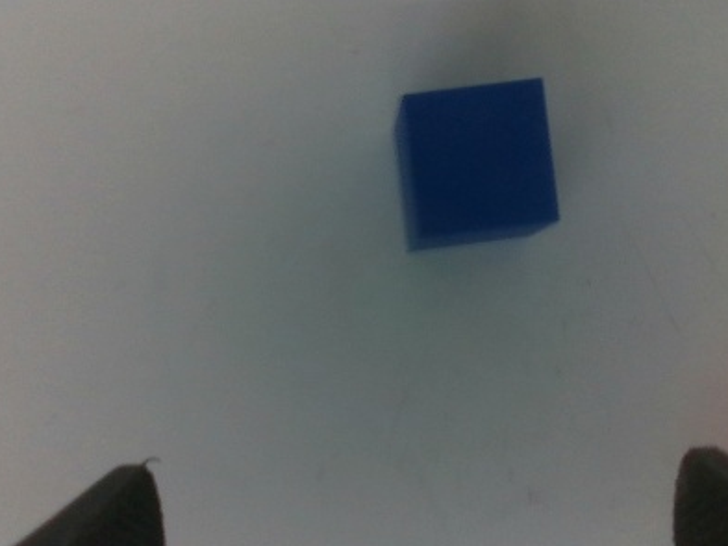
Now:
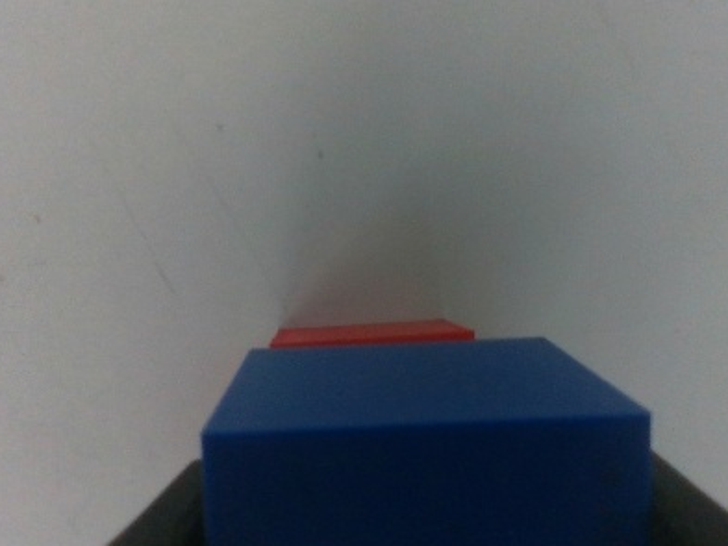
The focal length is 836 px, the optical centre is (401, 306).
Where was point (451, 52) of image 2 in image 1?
out of view
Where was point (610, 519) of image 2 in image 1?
on the gripper
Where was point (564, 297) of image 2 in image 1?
out of view
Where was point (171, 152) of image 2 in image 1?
[679, 234]
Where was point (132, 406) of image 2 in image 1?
[654, 416]
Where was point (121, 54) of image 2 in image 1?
[645, 167]
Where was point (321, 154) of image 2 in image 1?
out of view
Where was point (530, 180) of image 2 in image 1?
out of view
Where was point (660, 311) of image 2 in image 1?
out of view
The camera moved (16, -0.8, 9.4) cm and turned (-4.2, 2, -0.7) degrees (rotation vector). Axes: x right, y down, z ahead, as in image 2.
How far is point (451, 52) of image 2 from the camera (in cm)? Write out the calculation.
Match in image 1: out of view, so can't triangulate
Depth ≈ 23.7 cm
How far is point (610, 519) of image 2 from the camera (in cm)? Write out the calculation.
Match in image 1: it moves with the camera, so can't triangulate
Depth ≈ 10.1 cm
